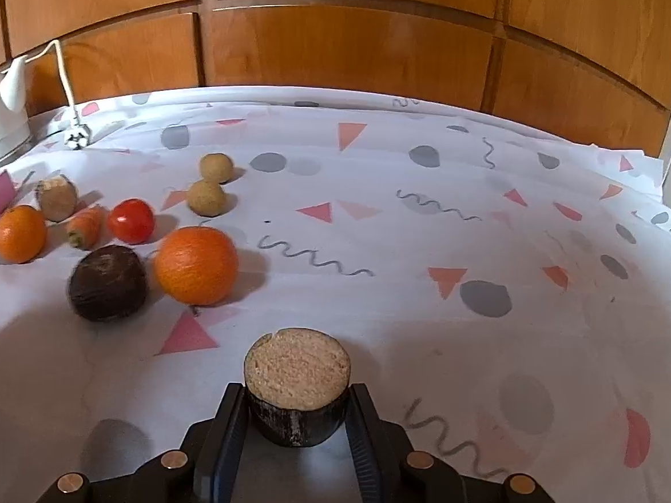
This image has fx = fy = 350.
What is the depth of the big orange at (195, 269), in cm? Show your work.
Physical size ≈ 3.5 cm
Edges: (195, 227), (195, 304)
Apparent size = 304 - 227 = 77 px
Distance = focal length * physical size / apparent size = 350 * 3.5 / 77 = 15.9 cm
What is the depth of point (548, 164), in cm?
26.6
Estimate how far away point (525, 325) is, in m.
0.158
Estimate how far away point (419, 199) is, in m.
0.250
